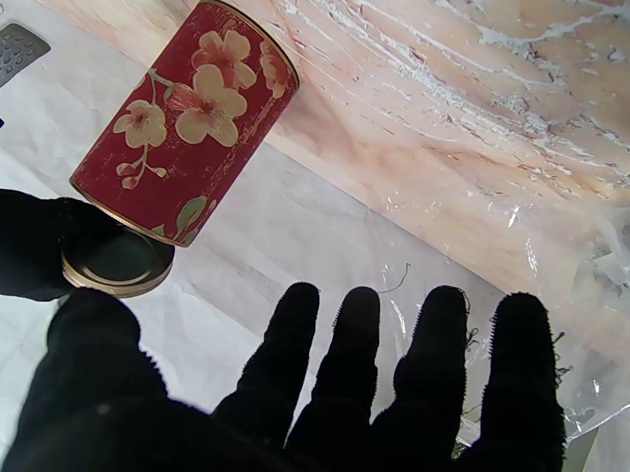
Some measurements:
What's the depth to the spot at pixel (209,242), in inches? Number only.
20.3
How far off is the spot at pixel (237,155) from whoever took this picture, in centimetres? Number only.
29.7
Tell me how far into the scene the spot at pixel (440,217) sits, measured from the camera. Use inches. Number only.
16.2
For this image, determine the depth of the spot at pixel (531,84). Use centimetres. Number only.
17.3
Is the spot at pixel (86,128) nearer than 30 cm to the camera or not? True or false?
False.
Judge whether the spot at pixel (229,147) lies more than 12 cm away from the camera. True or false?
True.
